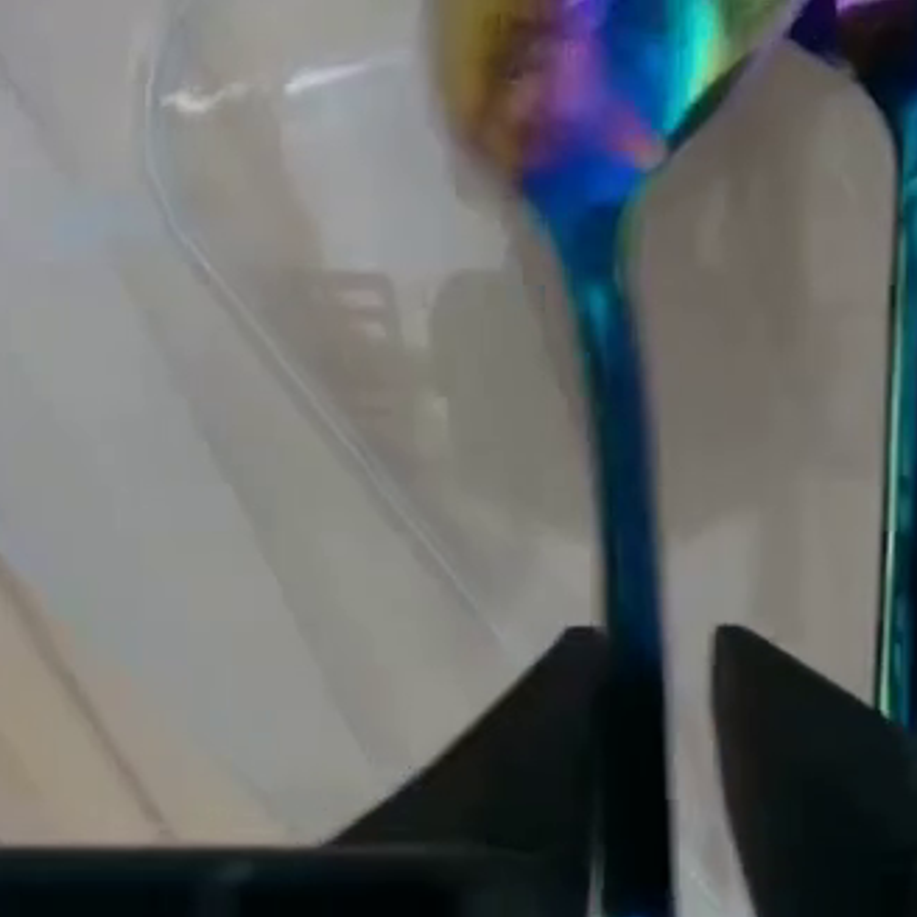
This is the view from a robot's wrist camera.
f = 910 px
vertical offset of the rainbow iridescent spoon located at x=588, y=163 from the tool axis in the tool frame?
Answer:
The gripper should go 56 mm up.
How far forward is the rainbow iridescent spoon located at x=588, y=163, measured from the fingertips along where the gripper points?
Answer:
7 mm or so.
